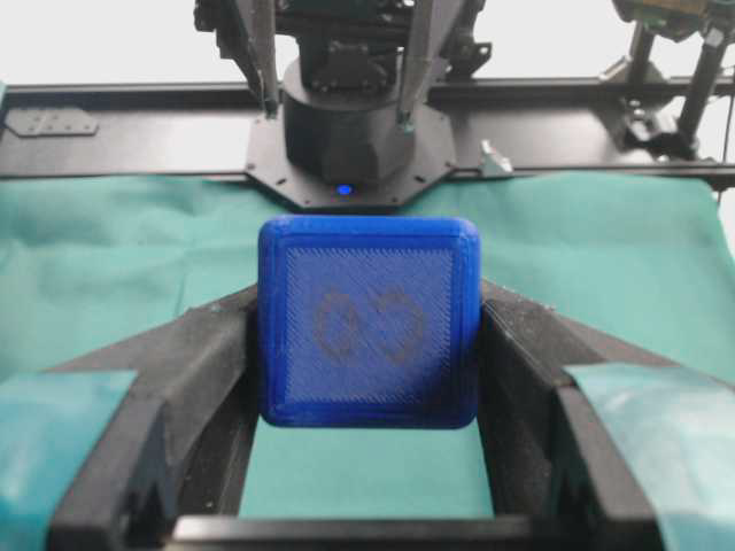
Kindly provide the distance between the block @ column 368, row 323 and the spot at pixel column 654, row 72.
Around 76.3 cm.
The block @ column 368, row 323 and the spot at pixel column 431, row 119: which is further from the camera?
The spot at pixel column 431, row 119, it's more distant.
Which is closer: the spot at pixel column 623, row 382, the spot at pixel column 237, row 280?
The nearer one is the spot at pixel column 623, row 382.
